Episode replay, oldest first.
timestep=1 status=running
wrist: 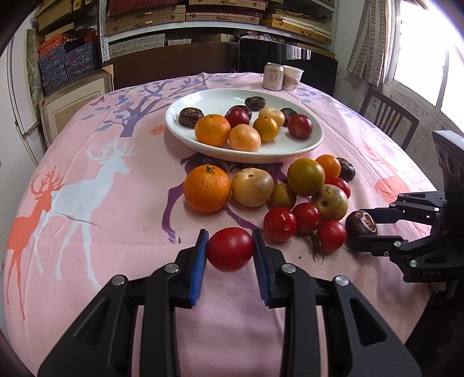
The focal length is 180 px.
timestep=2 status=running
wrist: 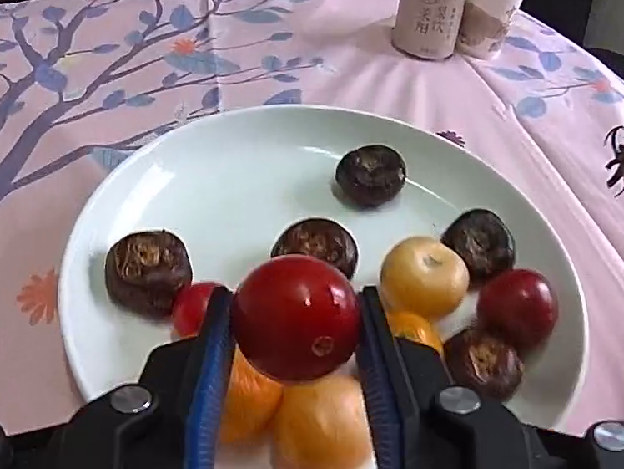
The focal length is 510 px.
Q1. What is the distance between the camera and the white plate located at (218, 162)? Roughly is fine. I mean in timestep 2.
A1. 31 cm or so.

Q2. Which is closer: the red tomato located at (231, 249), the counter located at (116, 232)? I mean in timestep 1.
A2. the red tomato

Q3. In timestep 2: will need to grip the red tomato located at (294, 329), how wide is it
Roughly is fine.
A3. Around 3 cm across.

